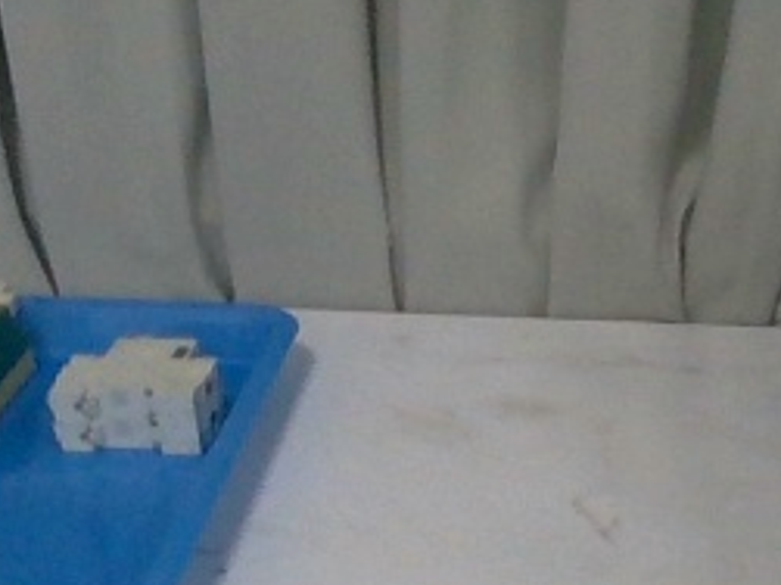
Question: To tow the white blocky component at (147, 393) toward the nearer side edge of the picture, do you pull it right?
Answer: no

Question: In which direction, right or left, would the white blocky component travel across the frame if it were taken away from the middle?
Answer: left

